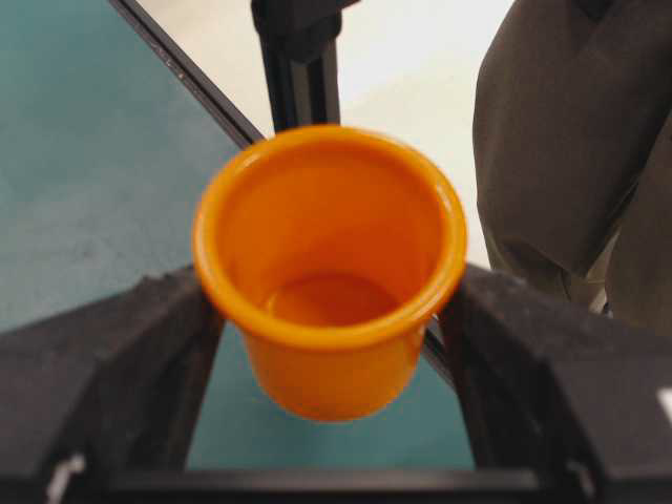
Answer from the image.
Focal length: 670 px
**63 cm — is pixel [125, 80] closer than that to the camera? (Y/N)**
Y.

